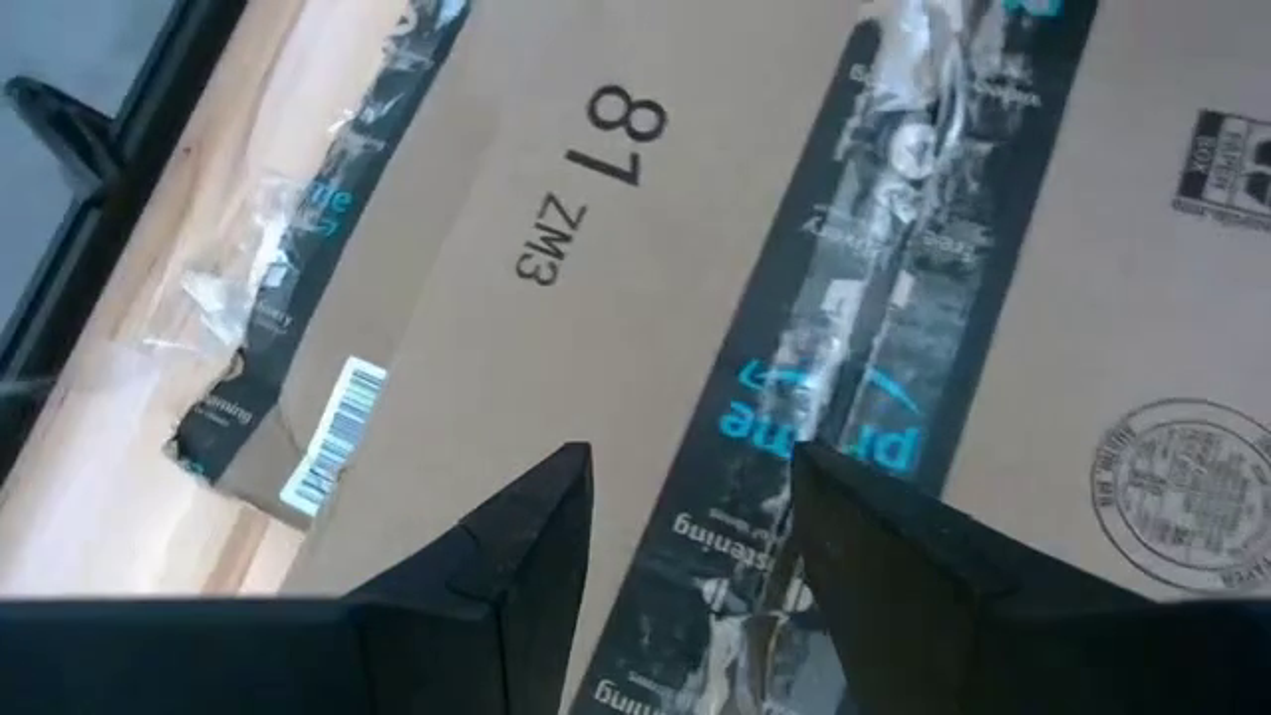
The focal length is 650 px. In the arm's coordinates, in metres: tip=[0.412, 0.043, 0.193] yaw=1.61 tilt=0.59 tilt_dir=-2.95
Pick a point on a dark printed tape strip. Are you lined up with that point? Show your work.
Dark printed tape strip: at (835, 378)
Where the gripper would land: (704, 491)
Error right in the picture ≈ 0.038 m
Error up in the picture ≈ 0.032 m
Picture right, in the arm's axes = (cos(yaw), sin(yaw)) = (cos(1.61), sin(1.61)) = (-0.039, 0.999)
Picture up, in the arm's axes = (-sin(yaw), cos(yaw)) = (-0.999, -0.039)
Move = error right × picture right + error up × picture up = 0.038 × (-0.039, 0.999) + 0.032 × (-0.999, -0.039) = (-0.033, 0.037) m
Target = tip + move = (0.412, 0.043) + (-0.033, 0.037) = (0.379, 0.080) m
Length of the move = √((-0.033)² + 0.037²) = 0.050 m
Lined up (within 0.02 m)? 0.050 ≥ 0.02, so no
